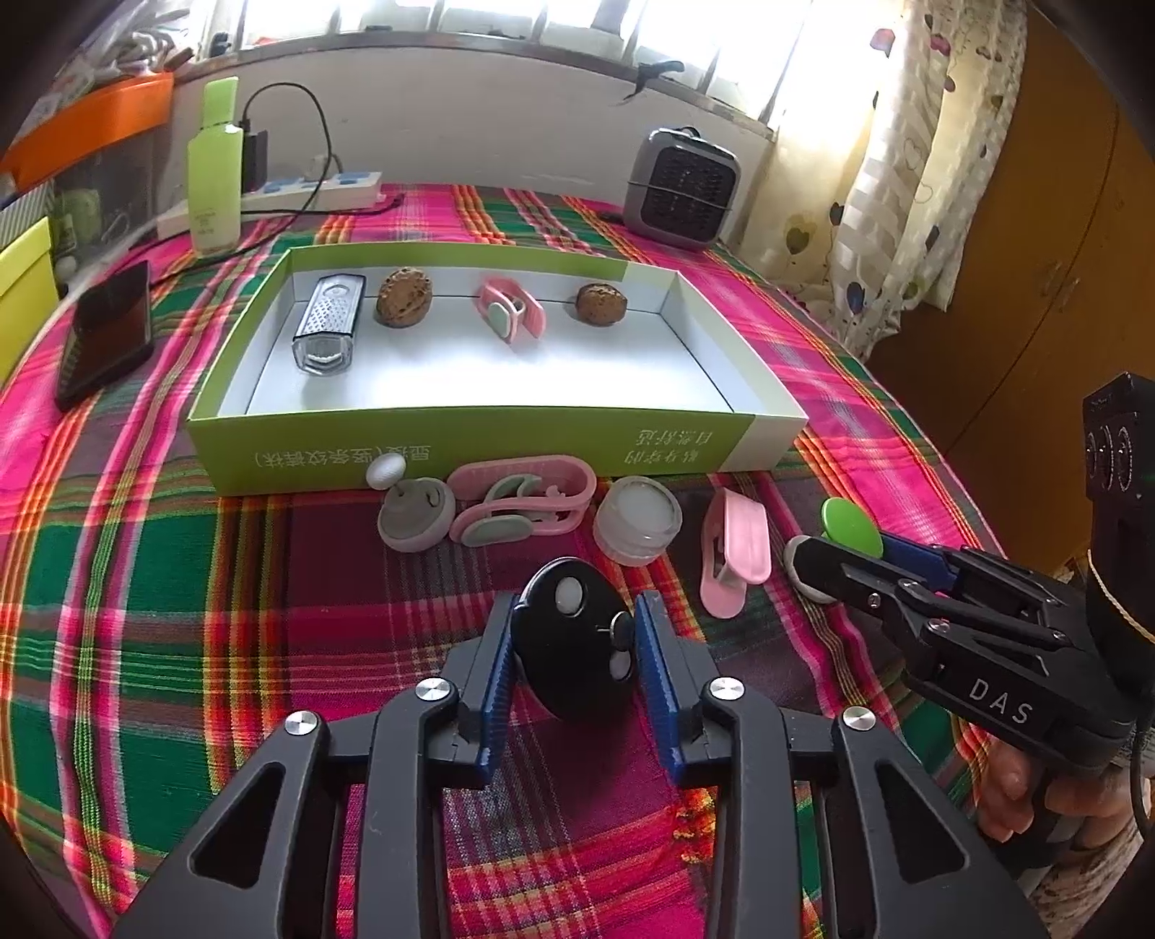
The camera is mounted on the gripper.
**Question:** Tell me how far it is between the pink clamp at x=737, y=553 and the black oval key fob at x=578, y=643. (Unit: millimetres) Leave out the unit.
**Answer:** 61

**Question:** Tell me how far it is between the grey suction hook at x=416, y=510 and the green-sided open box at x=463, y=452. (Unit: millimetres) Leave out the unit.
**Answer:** 25

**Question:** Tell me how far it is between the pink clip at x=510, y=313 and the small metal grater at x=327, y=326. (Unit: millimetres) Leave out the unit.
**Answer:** 90

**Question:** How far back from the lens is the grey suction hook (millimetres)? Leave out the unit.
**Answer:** 124

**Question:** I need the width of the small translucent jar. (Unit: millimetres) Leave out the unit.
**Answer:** 26

